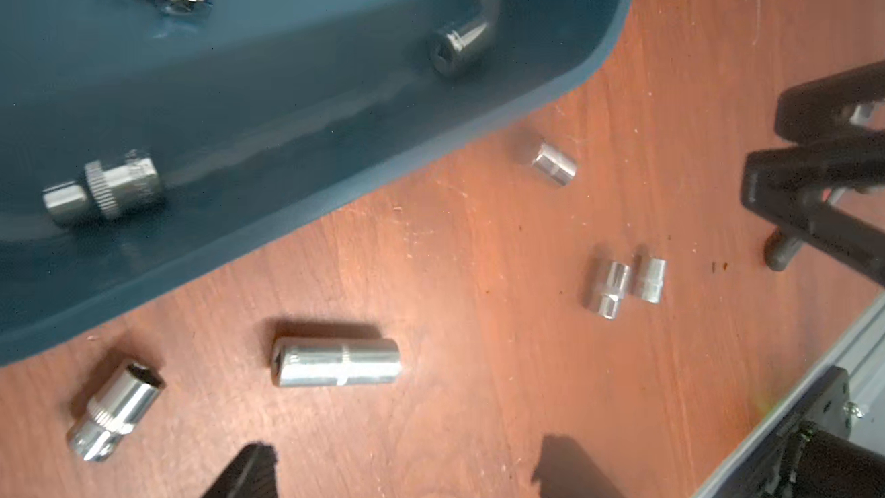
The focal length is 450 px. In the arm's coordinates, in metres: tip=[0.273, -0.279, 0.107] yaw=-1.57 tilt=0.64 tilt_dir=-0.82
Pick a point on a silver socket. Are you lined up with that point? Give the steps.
Silver socket: pixel (119, 406)
Spot straight below the gripper: (300, 320)
Error right in the image ~ -0.059 m
Error up in the image ~ -0.013 m
Image right, in the arm's axes = (cos(yaw), sin(yaw)) = (cos(-1.57), sin(-1.57)) = (0.001, -1.000)
Image up, in the arm's axes = (-sin(yaw), cos(yaw)) = (1.000, 0.001)
Move = error right * image right + error up * image up = -0.059 * (0.001, -1.000) + (-0.013) * (1.000, 0.001) = (-0.013, 0.059) m
Target = tip + move = (0.273, -0.279) + (-0.013, 0.059) = (0.260, -0.220) m
Distance to move = sqrt((-0.013)**2 + 0.059**2) = 0.060 m
Lined up (within 0.02 m)? 0.060 >= 0.02, so no
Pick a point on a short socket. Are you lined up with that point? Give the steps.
Short socket: pixel (617, 277)
Spot straight below the gripper: (300, 320)
Error right in the image ~ 0.170 m
Error up in the image ~ 0.000 m
Image right, in the arm's axes = (cos(yaw), sin(yaw)) = (cos(-1.57), sin(-1.57)) = (0.001, -1.000)
Image up, in the arm's axes = (-sin(yaw), cos(yaw)) = (1.000, 0.001)
Move = error right * image right + error up * image up = 0.170 * (0.001, -1.000) + 0.000 * (1.000, 0.001) = (0.000, -0.170) m
Target = tip + move = (0.273, -0.279) + (0.000, -0.170) = (0.273, -0.449) m
Distance to move = sqrt(0.000**2 + (-0.170)**2) = 0.170 m
Lined up (within 0.02 m)? 0.170 >= 0.02, so no
